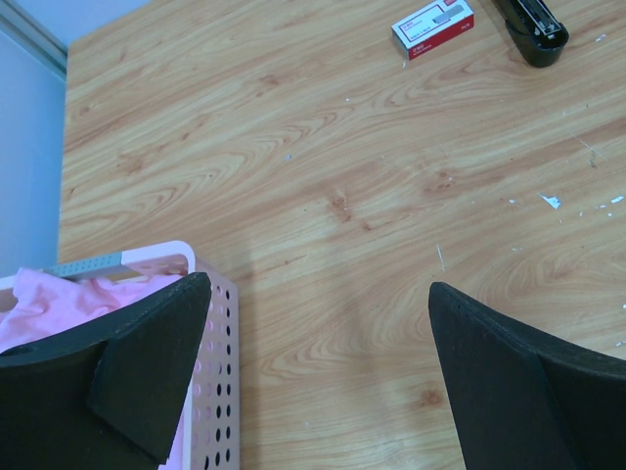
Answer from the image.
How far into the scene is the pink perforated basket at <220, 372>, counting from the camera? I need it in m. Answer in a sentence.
The distance from the camera to the pink perforated basket at <220, 372> is 0.284 metres.
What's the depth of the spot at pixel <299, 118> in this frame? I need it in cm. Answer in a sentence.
The depth of the spot at pixel <299, 118> is 39.1 centimetres.
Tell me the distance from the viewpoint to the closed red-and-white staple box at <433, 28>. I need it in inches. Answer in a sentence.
In camera coordinates, the closed red-and-white staple box at <433, 28> has a depth of 14.2 inches.
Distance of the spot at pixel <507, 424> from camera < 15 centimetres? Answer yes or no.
yes
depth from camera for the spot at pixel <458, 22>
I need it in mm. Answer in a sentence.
The distance between the lens and the spot at pixel <458, 22> is 356 millimetres.
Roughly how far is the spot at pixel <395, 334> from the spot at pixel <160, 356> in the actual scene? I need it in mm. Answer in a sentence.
A string stretched from the spot at pixel <395, 334> to the spot at pixel <160, 356> would measure 216 millimetres.
